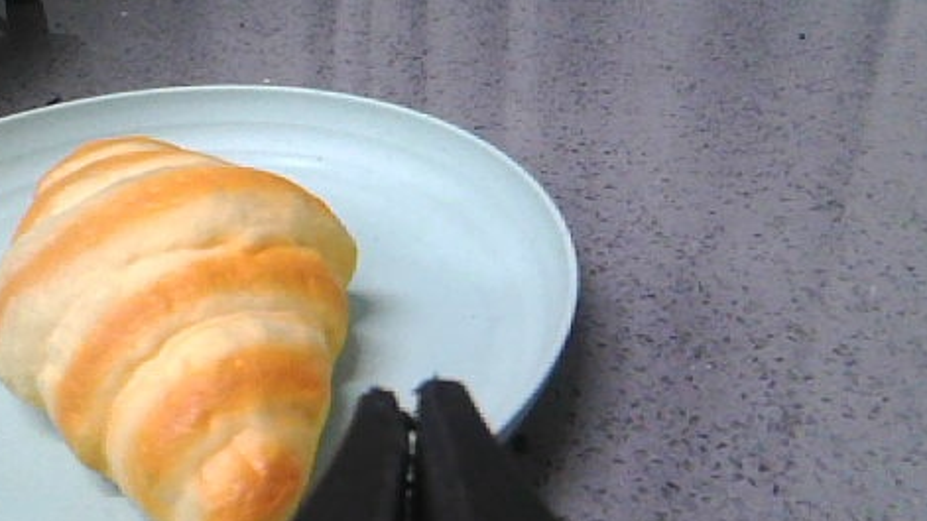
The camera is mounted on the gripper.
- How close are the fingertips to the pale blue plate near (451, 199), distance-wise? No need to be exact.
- around 163 mm
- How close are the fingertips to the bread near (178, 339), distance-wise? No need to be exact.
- around 87 mm
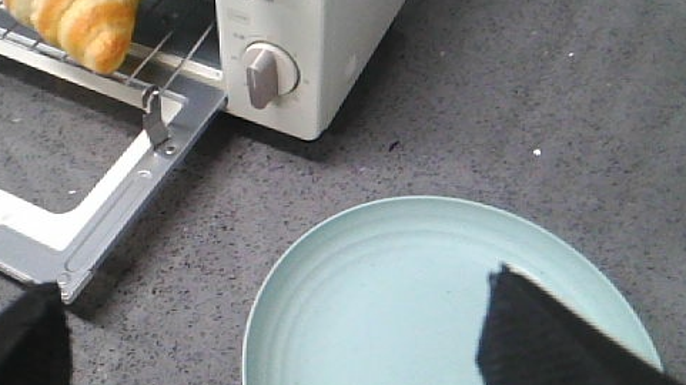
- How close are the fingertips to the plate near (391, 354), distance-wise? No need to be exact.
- around 260 mm
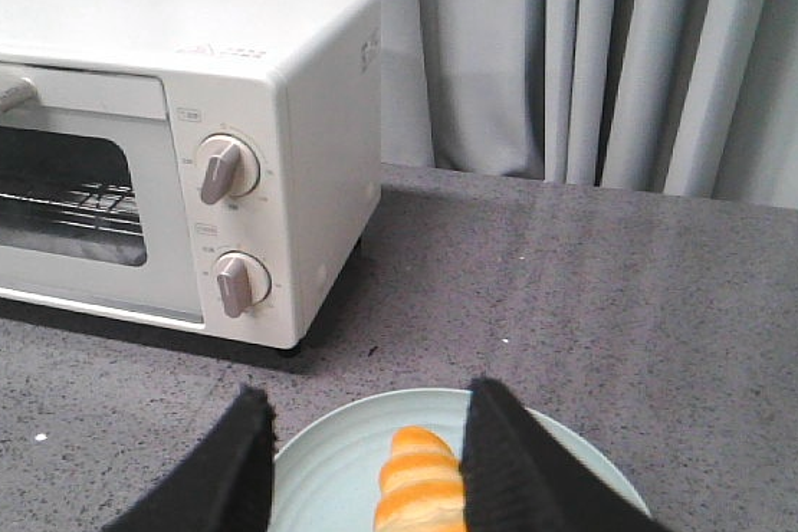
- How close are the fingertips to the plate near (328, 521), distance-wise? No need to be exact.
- around 271 mm
